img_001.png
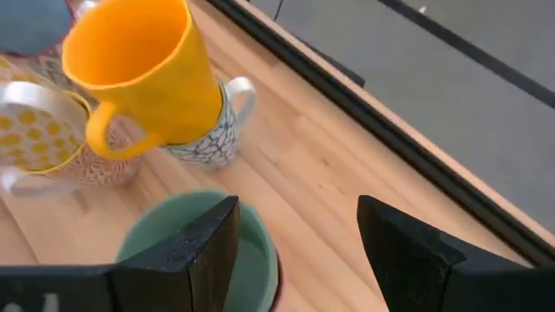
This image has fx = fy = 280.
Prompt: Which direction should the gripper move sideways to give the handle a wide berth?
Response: right

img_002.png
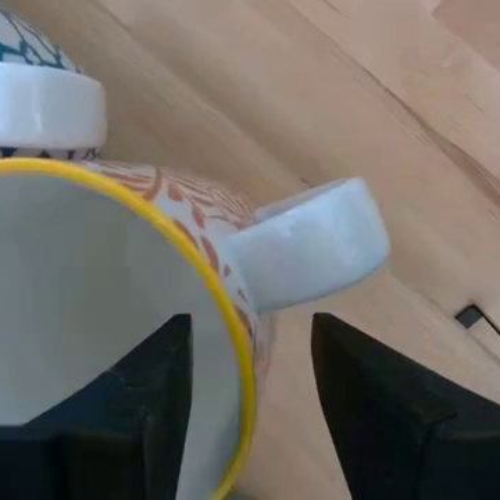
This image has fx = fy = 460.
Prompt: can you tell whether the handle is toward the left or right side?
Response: left

